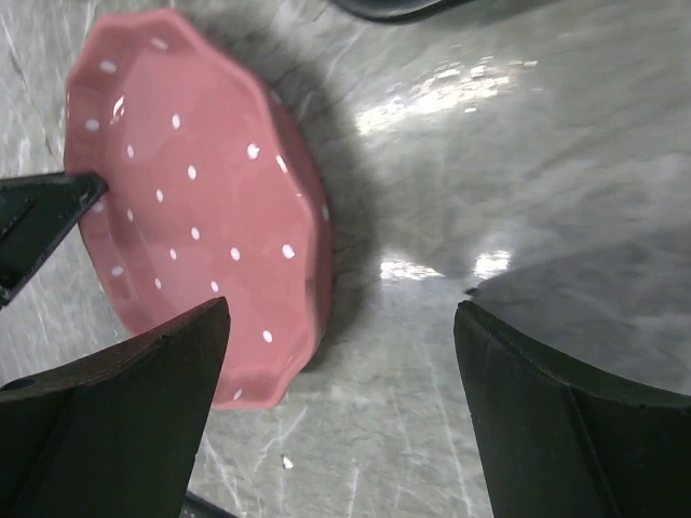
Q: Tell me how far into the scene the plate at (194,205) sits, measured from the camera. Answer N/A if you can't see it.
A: 21.3 cm.
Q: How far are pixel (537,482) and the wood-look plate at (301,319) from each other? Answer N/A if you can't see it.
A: N/A
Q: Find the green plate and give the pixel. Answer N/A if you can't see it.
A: N/A
